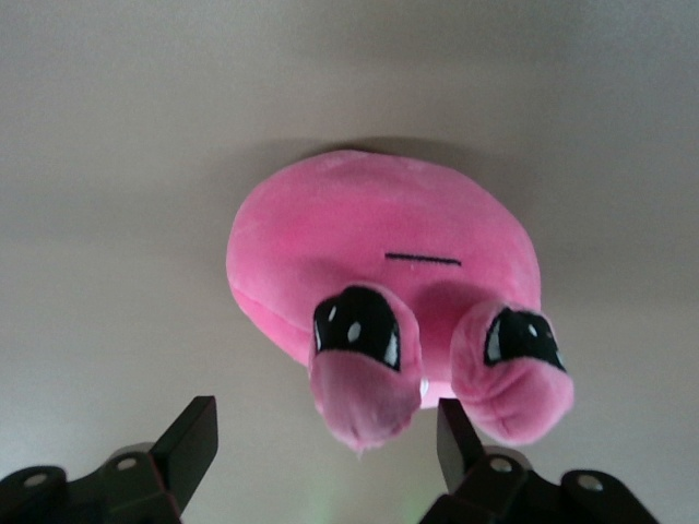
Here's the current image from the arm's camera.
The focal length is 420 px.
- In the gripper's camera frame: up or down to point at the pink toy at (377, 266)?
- up
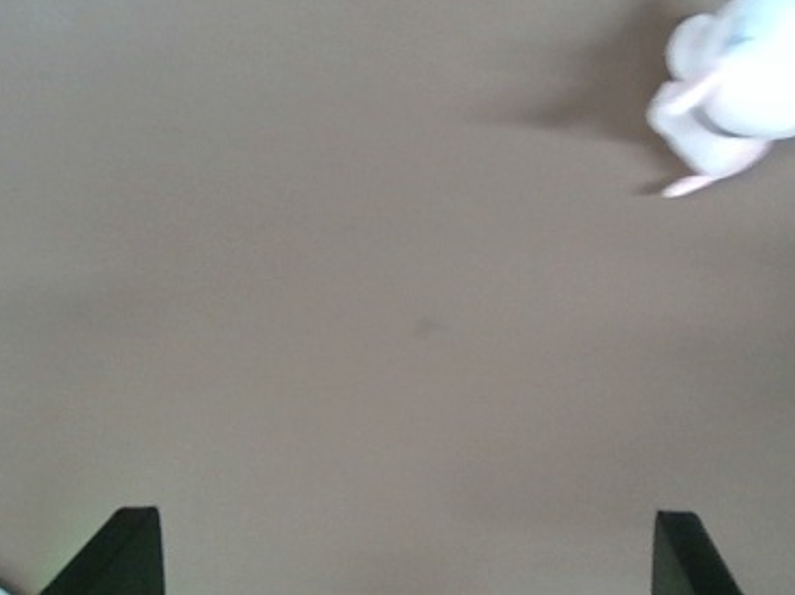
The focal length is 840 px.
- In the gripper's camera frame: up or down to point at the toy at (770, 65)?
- up
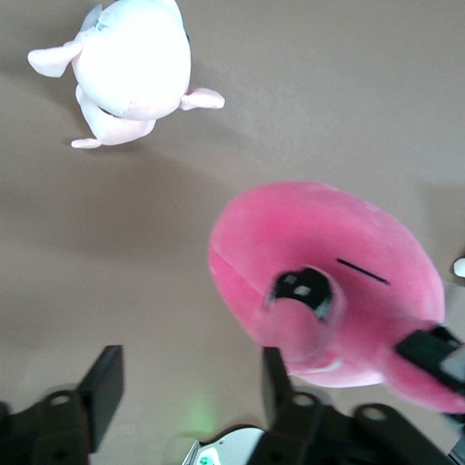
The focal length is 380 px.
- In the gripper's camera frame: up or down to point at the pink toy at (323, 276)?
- up
